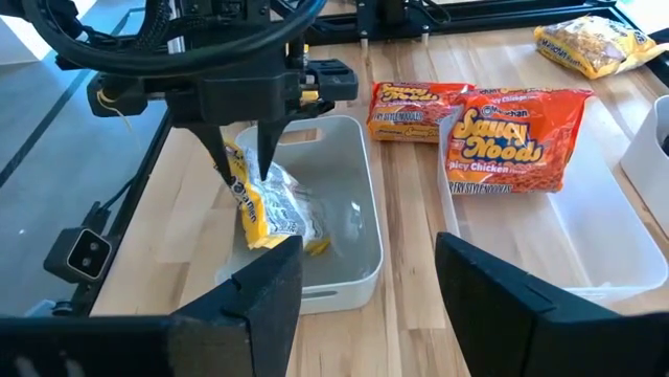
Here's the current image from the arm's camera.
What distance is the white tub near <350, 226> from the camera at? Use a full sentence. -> The white tub near <350, 226> has a depth from the camera of 0.384 metres.
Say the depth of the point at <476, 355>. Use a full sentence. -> The camera is separated from the point at <476, 355> by 0.080 metres.
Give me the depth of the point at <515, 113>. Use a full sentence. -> Relative to the camera, the point at <515, 113> sits at a depth of 0.327 metres.
